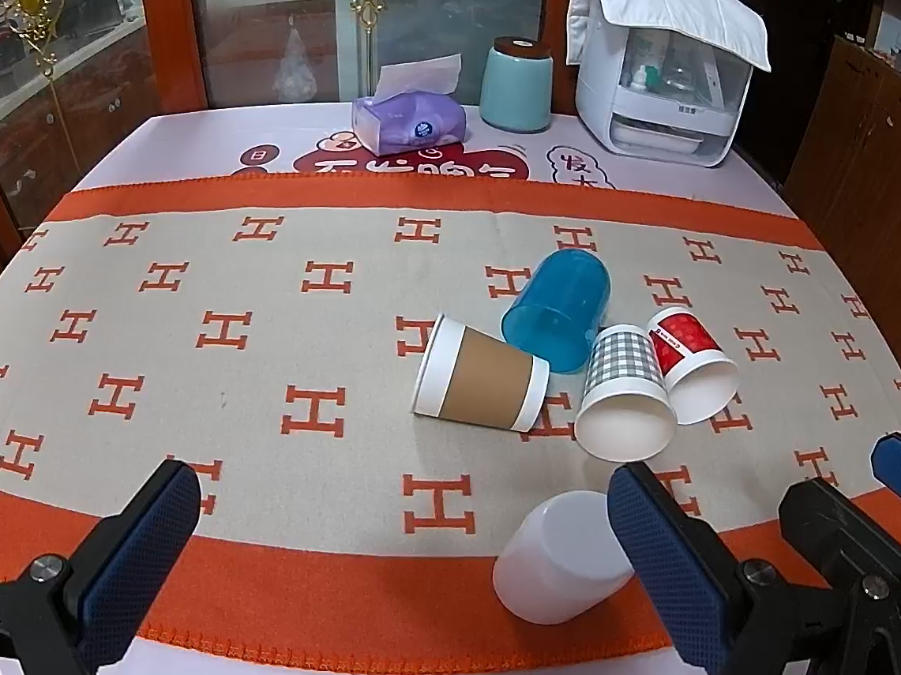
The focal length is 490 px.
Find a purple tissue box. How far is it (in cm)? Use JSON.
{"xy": [407, 122], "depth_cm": 59.4}
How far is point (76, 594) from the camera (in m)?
0.06
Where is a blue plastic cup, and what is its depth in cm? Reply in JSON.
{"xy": [551, 322], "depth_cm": 34.3}
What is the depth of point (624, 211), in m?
0.54
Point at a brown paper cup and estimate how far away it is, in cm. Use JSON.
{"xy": [472, 379], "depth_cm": 30.4}
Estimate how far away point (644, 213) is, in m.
0.54
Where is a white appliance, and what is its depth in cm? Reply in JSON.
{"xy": [666, 51], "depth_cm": 53.4}
